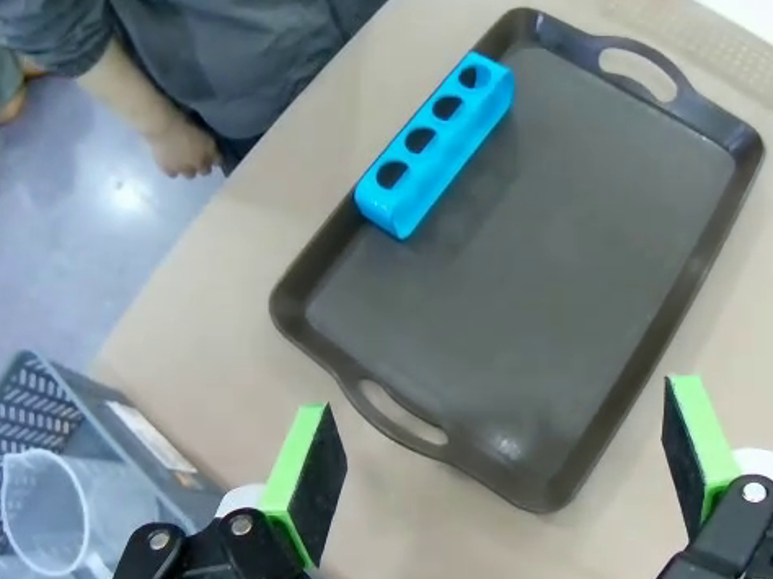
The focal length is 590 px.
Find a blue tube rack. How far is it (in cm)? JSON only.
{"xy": [415, 170], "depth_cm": 46.5}
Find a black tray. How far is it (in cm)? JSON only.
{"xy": [516, 325], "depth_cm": 47.3}
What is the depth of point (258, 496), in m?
0.103
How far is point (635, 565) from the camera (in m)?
0.400
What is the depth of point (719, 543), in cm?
7.8
